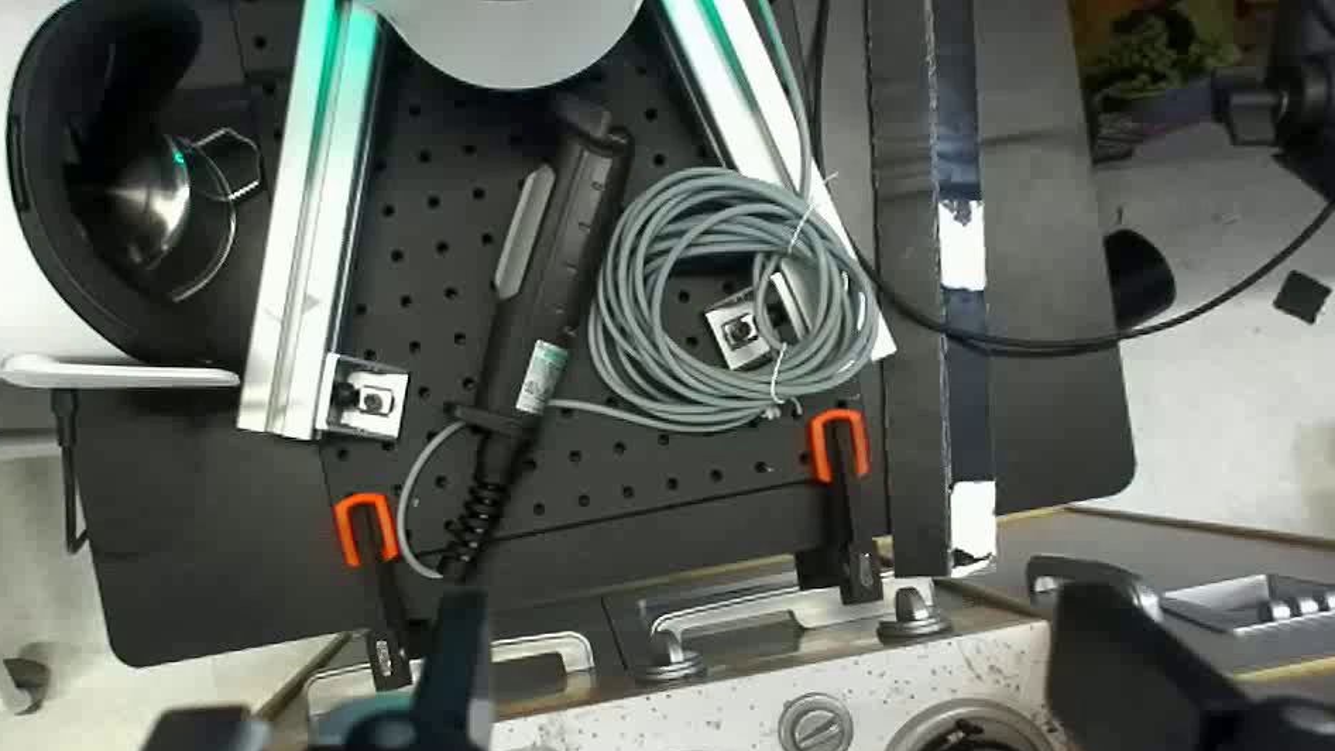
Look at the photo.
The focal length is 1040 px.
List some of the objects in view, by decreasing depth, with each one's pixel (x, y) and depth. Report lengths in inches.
orange and black clamp: [367, 538]; 22.2 in
orange and black clamp: [848, 559]; 22.1 in
coiled black cable: [484, 504]; 22.0 in
coiled gray cable: [690, 212]; 21.6 in
black handheld tool: [553, 250]; 20.7 in

